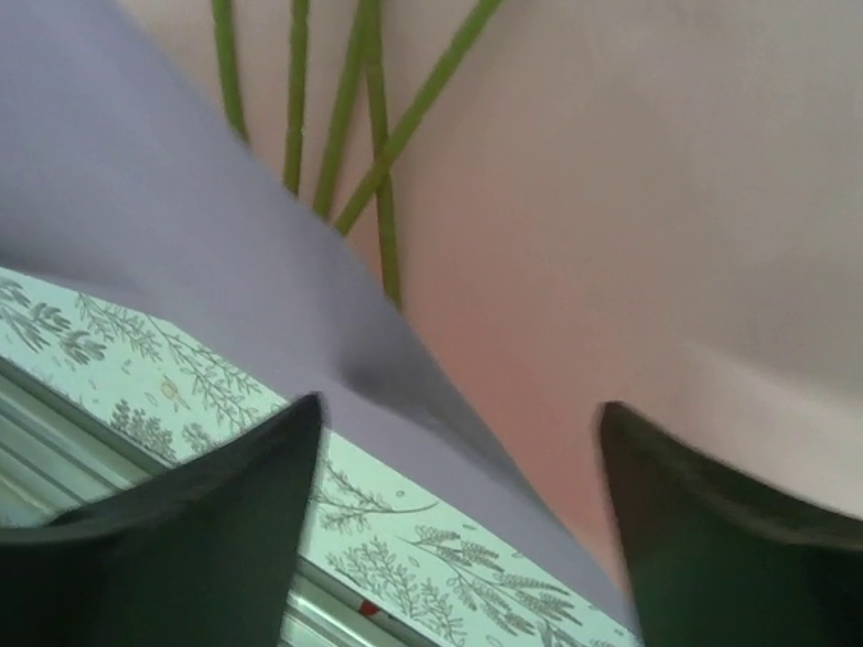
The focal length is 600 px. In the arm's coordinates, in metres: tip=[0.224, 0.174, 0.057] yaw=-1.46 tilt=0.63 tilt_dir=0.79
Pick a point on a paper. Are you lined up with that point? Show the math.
Paper: at (119, 192)
Spot straight below the gripper: (521, 343)
Error right in the picture ≈ -0.163 m
Error up in the picture ≈ 0.036 m
Picture right, in the arm's axes = (cos(yaw), sin(yaw)) = (cos(-1.46), sin(-1.46)) = (0.111, -0.994)
Picture up, in the arm's axes = (-sin(yaw), cos(yaw)) = (0.994, 0.111)
Move = error right · picture right + error up · picture up = -0.163 · (0.111, -0.994) + 0.036 · (0.994, 0.111) = (0.018, 0.166) m
New position = tip + move = (0.224, 0.174) + (0.018, 0.166) = (0.242, 0.340) m
Length of the move = √(0.018² + 0.166²) = 0.167 m
Lined up (within 0.02 m)? 0.167 ≥ 0.02, so no
